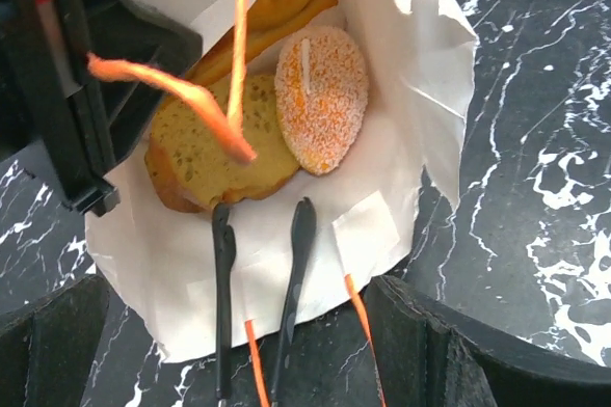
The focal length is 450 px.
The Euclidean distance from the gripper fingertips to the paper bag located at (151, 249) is 19.6 cm.
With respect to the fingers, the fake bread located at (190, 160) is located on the left.
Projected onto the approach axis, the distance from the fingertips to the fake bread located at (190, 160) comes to 15.5 cm.
